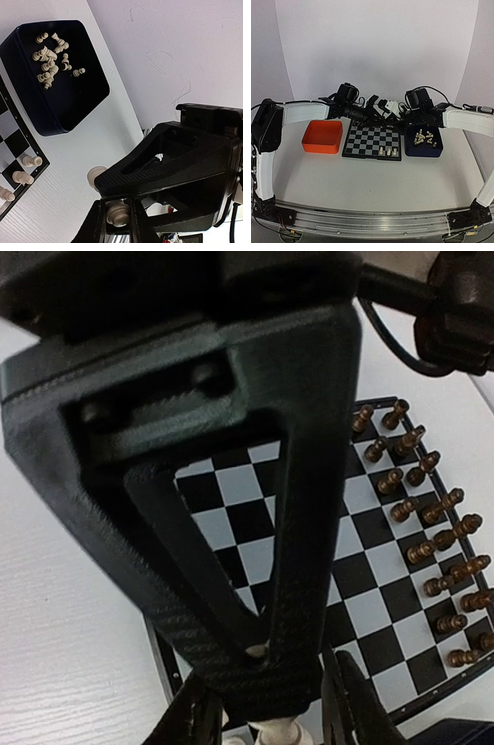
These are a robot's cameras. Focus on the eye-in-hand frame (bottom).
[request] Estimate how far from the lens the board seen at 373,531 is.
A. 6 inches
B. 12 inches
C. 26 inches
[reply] B.
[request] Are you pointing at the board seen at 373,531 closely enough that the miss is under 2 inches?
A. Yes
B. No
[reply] B.
